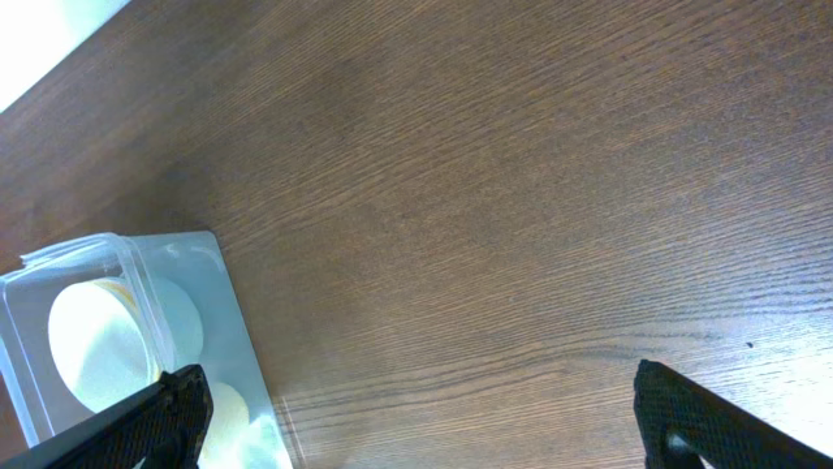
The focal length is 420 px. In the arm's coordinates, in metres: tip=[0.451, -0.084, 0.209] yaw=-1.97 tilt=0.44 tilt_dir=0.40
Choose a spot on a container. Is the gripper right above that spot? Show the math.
Container: at (163, 269)
Going straight down, the gripper lands at: (512, 246)
Gap right in the picture ≈ -0.254 m
Gap up in the picture ≈ -0.023 m
Picture right, in the arm's axes = (cos(yaw), sin(yaw)) = (cos(-1.97), sin(-1.97)) = (-0.389, -0.921)
Picture up, in the arm's axes = (-sin(yaw), cos(yaw)) = (0.921, -0.389)
Move = gap right × picture right + gap up × picture up = -0.254 × (-0.389, -0.921) + (-0.023) × (0.921, -0.389) = (0.078, 0.243) m
New position = tip + move = (0.451, -0.084) + (0.078, 0.243) = (0.529, 0.159) m
Length of the move = √(0.078² + 0.243²) = 0.255 m
Lined up (within 0.02 m)? 0.255 ≥ 0.02, so no
